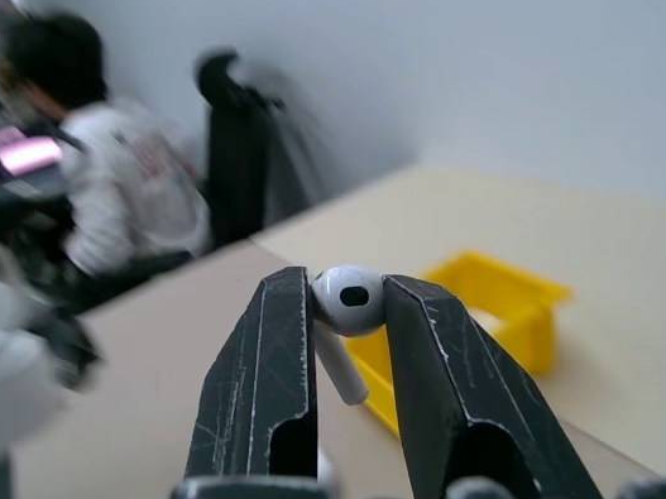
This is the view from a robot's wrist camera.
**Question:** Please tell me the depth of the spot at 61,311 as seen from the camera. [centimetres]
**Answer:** Close to 20.7 cm.

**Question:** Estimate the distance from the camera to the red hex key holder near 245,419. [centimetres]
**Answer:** I can't spot any red hex key holder.

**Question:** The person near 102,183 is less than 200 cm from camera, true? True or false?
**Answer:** True

